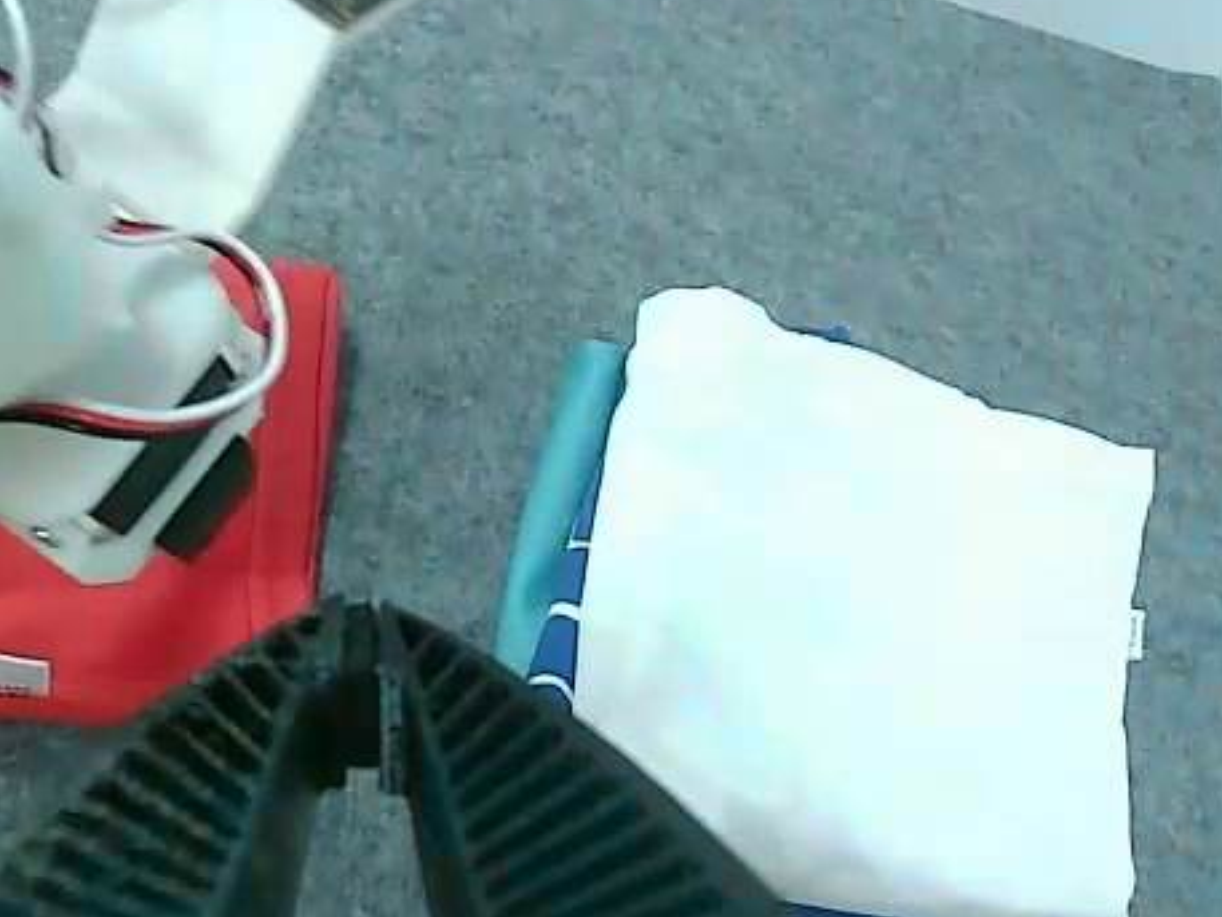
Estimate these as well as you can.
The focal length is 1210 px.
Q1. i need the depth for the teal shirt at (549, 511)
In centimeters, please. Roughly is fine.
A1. 37 centimeters

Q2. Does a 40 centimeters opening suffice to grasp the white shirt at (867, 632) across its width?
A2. yes

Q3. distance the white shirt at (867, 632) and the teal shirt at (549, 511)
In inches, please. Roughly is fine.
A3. 4 inches

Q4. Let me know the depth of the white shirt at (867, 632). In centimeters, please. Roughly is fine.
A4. 34 centimeters

